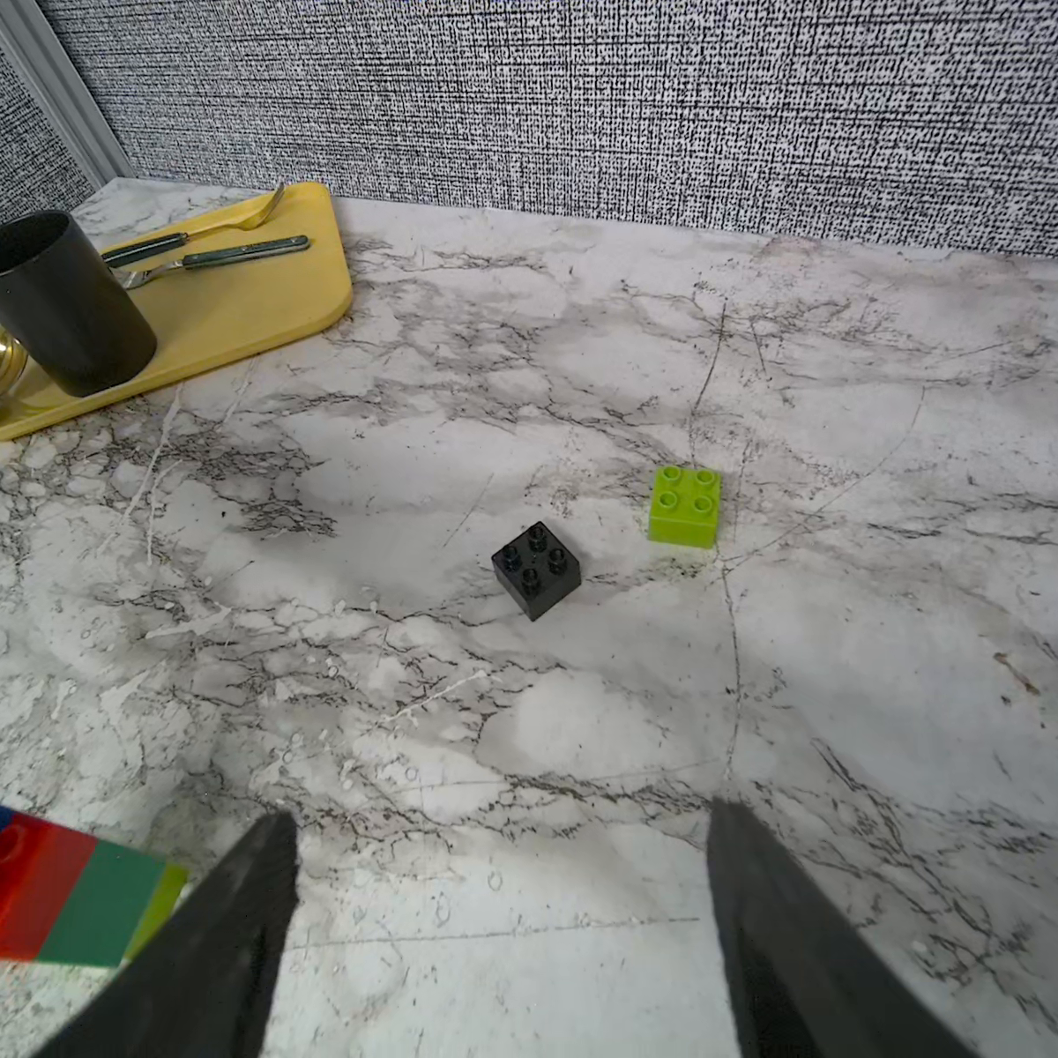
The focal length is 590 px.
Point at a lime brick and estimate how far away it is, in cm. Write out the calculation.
Position in the image: (686, 490)
Edges: (681, 544), (687, 469)
Size in the image = √((687 - 681)² + (544 - 469)²) = 75 px
Actual size ≈ 3.6 cm
Depth = focal length × actual size / size in the image = 590 × 3.6 / 75 = 28.3 cm
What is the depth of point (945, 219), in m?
0.403
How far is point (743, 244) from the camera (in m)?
0.429
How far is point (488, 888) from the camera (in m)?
0.233
